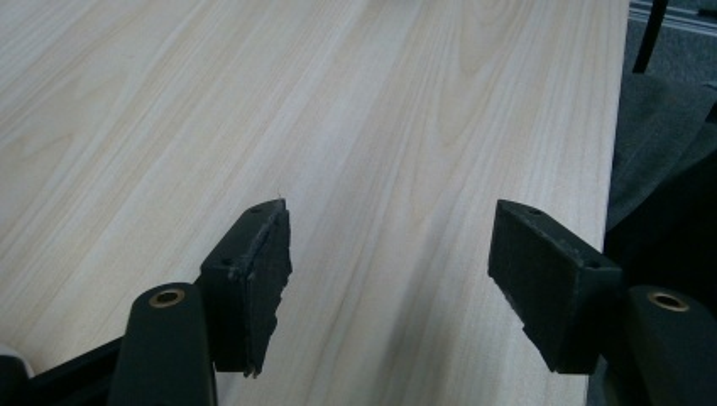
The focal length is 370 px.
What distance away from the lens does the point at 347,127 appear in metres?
0.170

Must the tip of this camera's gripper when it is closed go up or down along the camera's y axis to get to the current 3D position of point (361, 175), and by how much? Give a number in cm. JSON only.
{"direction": "up", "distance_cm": 2.0}

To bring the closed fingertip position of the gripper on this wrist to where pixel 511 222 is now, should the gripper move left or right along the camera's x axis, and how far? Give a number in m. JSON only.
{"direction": "right", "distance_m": 0.027}

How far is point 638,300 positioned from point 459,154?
0.105 meters

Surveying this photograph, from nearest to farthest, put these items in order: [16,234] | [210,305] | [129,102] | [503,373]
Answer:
1. [210,305]
2. [503,373]
3. [16,234]
4. [129,102]

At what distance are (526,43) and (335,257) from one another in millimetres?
147

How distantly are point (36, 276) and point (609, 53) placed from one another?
27.7cm

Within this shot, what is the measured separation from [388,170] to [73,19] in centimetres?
20.6

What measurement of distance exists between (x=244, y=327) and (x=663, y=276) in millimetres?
266

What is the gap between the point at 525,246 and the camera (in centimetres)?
8.3

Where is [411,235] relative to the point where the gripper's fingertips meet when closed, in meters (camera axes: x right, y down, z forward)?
(0.012, 0.006, 0.033)

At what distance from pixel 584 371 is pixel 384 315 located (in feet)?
0.234

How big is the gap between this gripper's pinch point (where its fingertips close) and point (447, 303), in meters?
0.043

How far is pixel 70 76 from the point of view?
191 mm

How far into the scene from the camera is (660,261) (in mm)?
234

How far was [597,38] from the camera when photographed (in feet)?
0.612

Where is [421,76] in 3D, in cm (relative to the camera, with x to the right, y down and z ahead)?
(3.1, -6.2, 18.1)

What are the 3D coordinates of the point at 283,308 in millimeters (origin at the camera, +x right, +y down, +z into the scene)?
(-28, 39, 137)

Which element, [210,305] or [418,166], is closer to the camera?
[210,305]

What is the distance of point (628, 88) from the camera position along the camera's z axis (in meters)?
0.254

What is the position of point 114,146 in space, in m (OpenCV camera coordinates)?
(-0.115, -0.027, 0.171)

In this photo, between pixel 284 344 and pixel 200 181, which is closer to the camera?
pixel 284 344

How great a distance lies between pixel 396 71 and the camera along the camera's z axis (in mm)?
183

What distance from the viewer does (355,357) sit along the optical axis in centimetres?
12.9

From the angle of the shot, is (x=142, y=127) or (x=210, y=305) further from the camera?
(x=142, y=127)

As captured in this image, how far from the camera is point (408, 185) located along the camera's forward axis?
0.156 metres

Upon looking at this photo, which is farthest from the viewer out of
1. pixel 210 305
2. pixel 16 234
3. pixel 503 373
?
pixel 16 234
